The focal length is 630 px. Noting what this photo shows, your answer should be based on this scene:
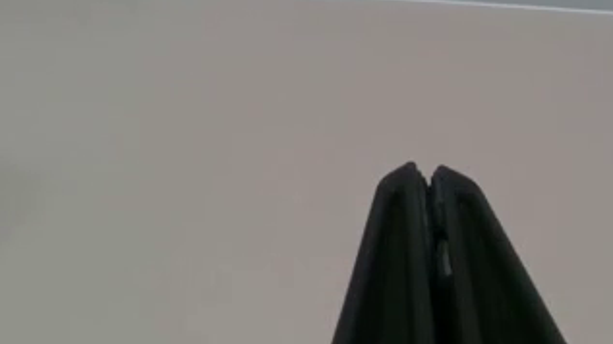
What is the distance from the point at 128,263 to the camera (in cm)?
42.0

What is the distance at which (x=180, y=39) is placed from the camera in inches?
24.85

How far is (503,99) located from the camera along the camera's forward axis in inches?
20.41

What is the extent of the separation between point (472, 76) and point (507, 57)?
0.153 feet

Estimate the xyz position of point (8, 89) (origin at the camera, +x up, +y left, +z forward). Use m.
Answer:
(0.070, 0.253, 0.584)

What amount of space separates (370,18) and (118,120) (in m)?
0.26

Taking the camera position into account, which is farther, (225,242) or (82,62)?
(82,62)

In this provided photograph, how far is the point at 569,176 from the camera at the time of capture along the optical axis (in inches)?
17.37

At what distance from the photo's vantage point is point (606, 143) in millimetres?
464

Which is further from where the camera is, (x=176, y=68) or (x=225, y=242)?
(x=176, y=68)

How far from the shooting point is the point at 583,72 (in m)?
0.54

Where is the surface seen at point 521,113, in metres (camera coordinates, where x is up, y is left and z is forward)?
(0.048, -0.175, 0.503)

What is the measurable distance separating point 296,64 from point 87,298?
0.921 feet

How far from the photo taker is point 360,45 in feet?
1.97

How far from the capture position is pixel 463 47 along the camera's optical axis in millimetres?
587

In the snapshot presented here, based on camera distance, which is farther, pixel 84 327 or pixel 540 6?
pixel 540 6

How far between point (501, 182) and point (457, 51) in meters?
0.18

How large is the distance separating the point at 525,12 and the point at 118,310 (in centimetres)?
47.5

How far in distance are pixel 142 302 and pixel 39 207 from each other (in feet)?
0.40

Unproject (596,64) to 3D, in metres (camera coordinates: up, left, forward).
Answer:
(0.097, -0.261, 0.549)

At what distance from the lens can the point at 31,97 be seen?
0.57 metres
